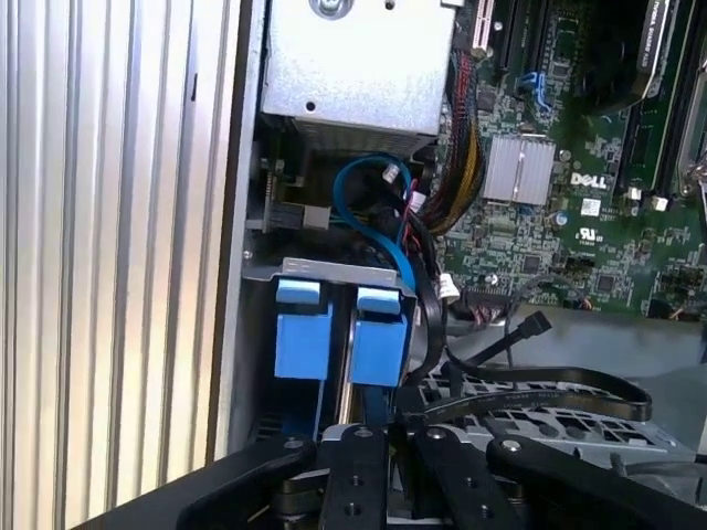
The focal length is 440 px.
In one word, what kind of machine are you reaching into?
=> Computer
What's the distance to the grey sheet-metal drive cage at (331, 272) from the camera position, in mm? A rough figure will do. Number only.
=> 168
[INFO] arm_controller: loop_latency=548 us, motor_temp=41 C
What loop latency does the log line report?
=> 548 us
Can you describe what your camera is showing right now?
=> I'm looking down into an open computer case with a green circuit board, bundles of cables, a metal box and two blue plastic pieces, with my black gripper at the bottom edge.
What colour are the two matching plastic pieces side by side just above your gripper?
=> Bright blue
How far is it from the motherboard at (565, 189) over to the grey sheet-metal drive cage at (331, 272), in mm? A rough figure will do. Number only.
=> 212
Which of the two, the motherboard at (565, 189) or the spot at (379, 342), is further from the camera?
=> motherboard
Along the viewing direction, how far away is the surface at (363, 502), in mm? A rough figure will do. Number only.
=> 82
